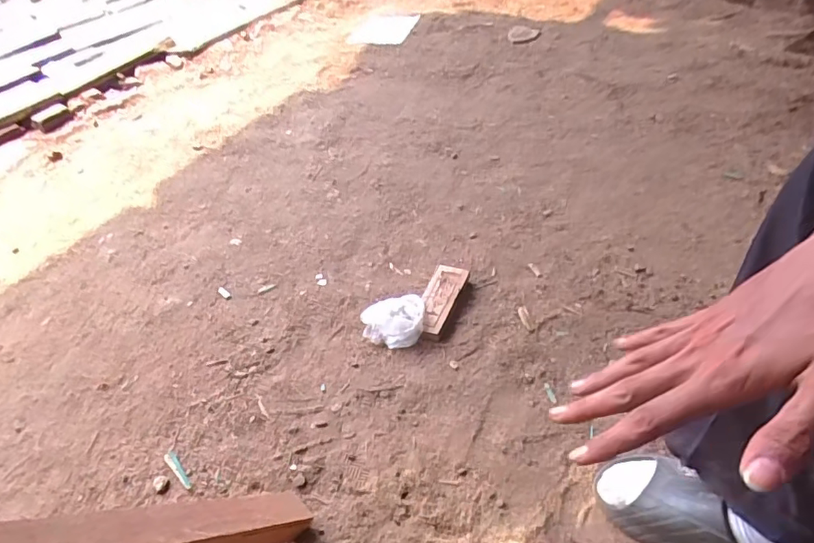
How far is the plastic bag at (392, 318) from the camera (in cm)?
93.0
